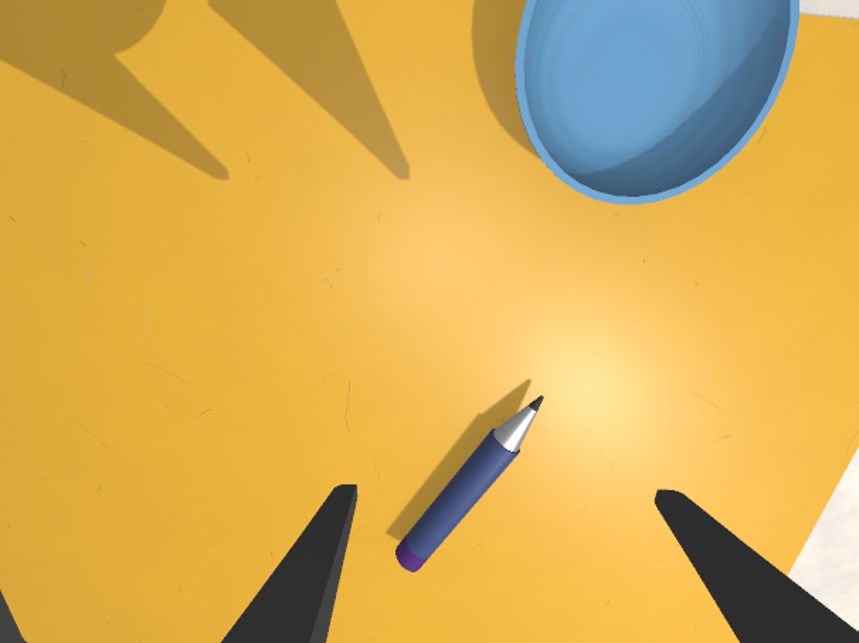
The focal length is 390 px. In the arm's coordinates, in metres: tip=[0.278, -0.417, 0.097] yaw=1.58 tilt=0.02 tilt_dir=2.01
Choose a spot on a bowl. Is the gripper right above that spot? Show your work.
Bowl: pixel (648, 88)
Spot straight below the gripper: (461, 327)
Offset right in the picture ≈ 0.072 m
Offset up in the picture ≈ 0.103 m
Picture right, in the arm's axes = (cos(yaw), sin(yaw)) = (cos(1.58), sin(1.58)) = (-0.009, 1.000)
Picture up, in the arm's axes = (-sin(yaw), cos(yaw)) = (-1.000, -0.009)
Move = offset right × picture right + offset up × picture up = 0.072 × (-0.009, 1.000) + 0.103 × (-1.000, -0.009) = (-0.104, 0.071) m
Goal = tip + move = (0.278, -0.417) + (-0.104, 0.071) = (0.174, -0.346) m
Length of the move = √((-0.104)² + 0.071²) = 0.126 m
Lined up (within 0.02 m)? 0.126 ≥ 0.02, so no
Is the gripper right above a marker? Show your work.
Marker: pixel (465, 489)
Spot straight below the gripper: (461, 327)
Offset right in the picture ≈ 0.004 m
Offset up in the picture ≈ -0.088 m
Picture right, in the arm's axes = (cos(yaw), sin(yaw)) = (cos(1.58), sin(1.58)) = (-0.009, 1.000)
Picture up, in the arm's axes = (-sin(yaw), cos(yaw)) = (-1.000, -0.009)
Move = offset right × picture right + offset up × picture up = 0.004 × (-0.009, 1.000) + (-0.088) × (-1.000, -0.009) = (0.088, 0.005) m
Goal = tip + move = (0.278, -0.417) + (0.088, 0.005) = (0.366, -0.412) m
Length of the move = √(0.088² + 0.005²) = 0.088 m
Lined up (within 0.02 m)? 0.088 ≥ 0.02, so no
